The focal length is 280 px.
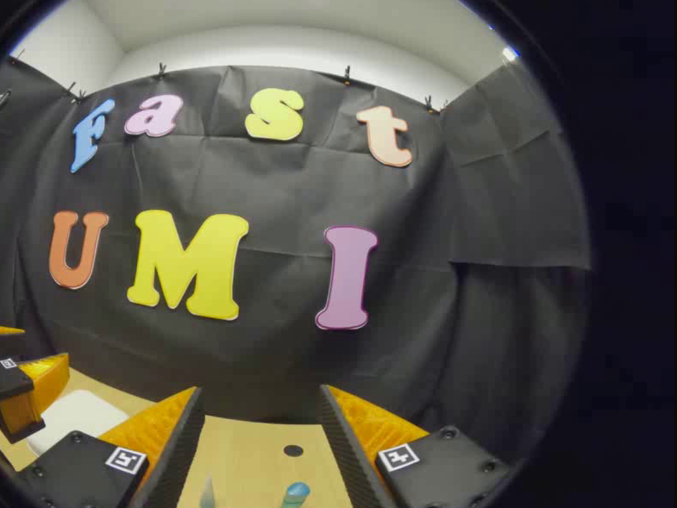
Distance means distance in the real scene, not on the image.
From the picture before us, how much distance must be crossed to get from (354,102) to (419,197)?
0.441 meters

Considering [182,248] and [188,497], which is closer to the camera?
[188,497]

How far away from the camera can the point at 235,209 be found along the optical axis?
0.737 m

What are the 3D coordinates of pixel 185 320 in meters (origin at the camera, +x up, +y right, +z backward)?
(-0.204, -0.415, -0.679)

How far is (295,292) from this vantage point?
74.4 centimetres

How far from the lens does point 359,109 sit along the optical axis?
889 millimetres

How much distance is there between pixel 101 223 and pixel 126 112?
498mm

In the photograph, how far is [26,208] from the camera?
59.2cm

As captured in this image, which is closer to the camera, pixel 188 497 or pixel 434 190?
pixel 188 497

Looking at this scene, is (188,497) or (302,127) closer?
(188,497)

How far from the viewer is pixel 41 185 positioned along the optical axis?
61.9cm

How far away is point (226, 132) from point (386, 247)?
618mm

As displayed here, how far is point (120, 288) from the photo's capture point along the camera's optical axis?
0.655 metres

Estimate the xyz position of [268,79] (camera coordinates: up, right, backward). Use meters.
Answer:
(0.704, -0.179, -0.806)

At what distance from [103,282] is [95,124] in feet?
2.368

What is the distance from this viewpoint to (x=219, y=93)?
29.38 inches

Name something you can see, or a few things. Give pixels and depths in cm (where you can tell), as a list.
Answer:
- suitcase (75, 416)
- small clear cone-shaped bottle (208, 495)
- blue-capped bottle (292, 501): 35.7 cm

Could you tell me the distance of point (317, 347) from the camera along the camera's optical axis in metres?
0.759
